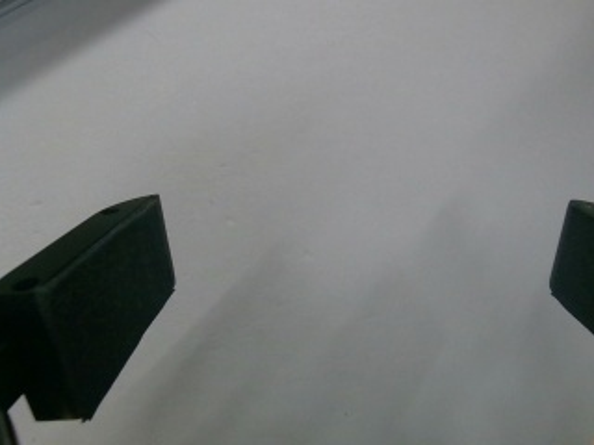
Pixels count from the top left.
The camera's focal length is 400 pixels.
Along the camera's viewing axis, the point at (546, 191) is 13.5 cm out.
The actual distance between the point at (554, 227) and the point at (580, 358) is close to 4.3 cm.
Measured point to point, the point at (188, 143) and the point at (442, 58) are 11.0 cm apart.
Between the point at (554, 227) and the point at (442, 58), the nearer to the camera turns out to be the point at (554, 227).
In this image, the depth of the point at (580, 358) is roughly 11.1 cm.
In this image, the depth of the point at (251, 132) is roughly 15.3 cm.
